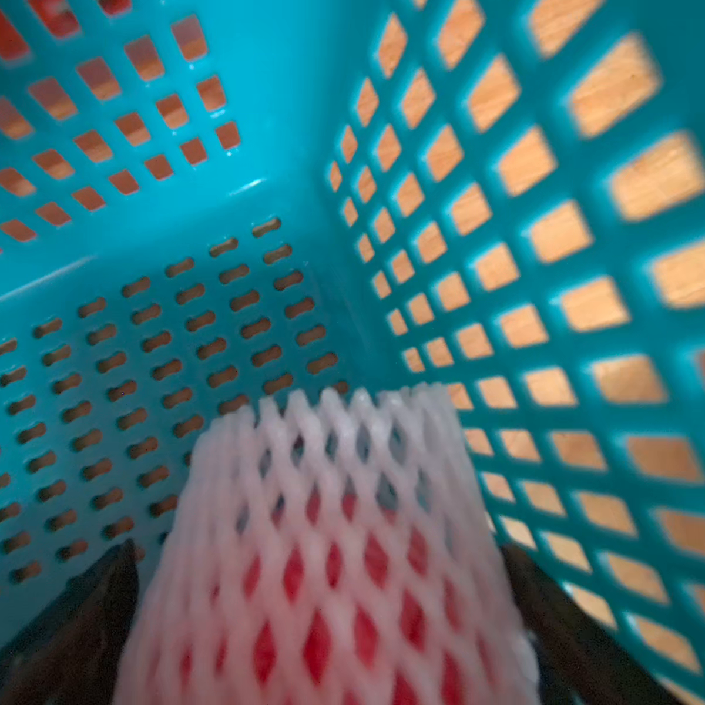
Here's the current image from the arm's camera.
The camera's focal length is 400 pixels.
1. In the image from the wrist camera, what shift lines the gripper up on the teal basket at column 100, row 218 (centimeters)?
6.4 left, then 6.6 up
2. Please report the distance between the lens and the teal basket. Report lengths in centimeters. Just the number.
11.6
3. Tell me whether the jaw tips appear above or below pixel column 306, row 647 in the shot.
above
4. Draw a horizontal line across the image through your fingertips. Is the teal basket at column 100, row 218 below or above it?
above
